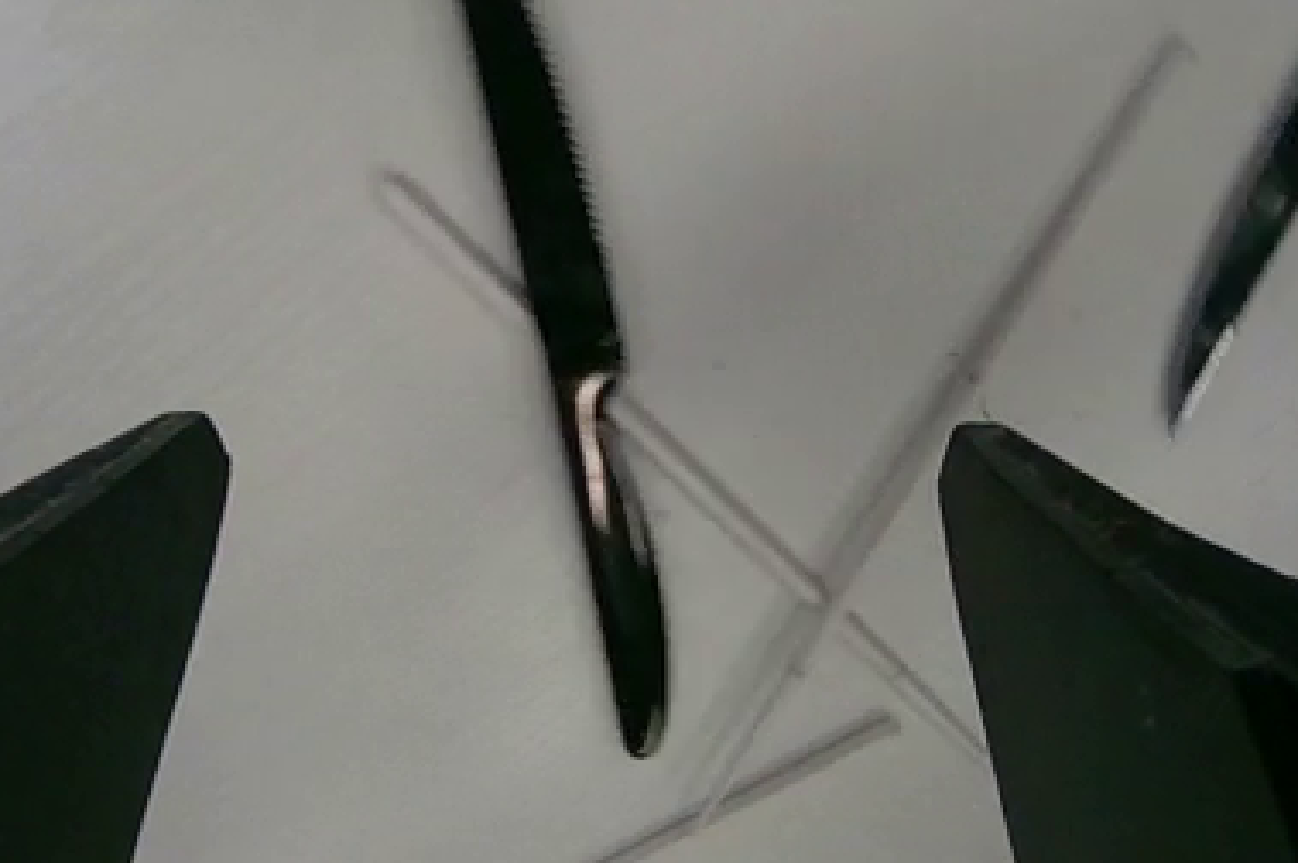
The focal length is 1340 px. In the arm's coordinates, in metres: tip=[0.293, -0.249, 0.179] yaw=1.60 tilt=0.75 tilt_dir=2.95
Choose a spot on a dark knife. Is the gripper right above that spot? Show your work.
Dark knife: pixel (542, 172)
Where the gripper would land: (463, 257)
Gap right in the picture: about 0.017 m
Gap up in the picture: about 0.021 m
Picture right, in the arm's axes = (cos(yaw), sin(yaw)) = (cos(1.60), sin(1.60)) = (-0.029, 1.000)
Picture up, in the arm's axes = (-sin(yaw), cos(yaw)) = (-1.000, -0.029)
Move = gap right * picture right + gap up * picture up = 0.017 * (-0.029, 1.000) + 0.021 * (-1.000, -0.029) = (-0.021, 0.016) m
Goal = tip + move = (0.293, -0.249) + (-0.021, 0.016) = (0.272, -0.233) m
Length of the move = sqrt((-0.021)^2 + 0.016^2) = 0.026 m
Lined up (within 0.02 m)? 0.026 >= 0.02, so no
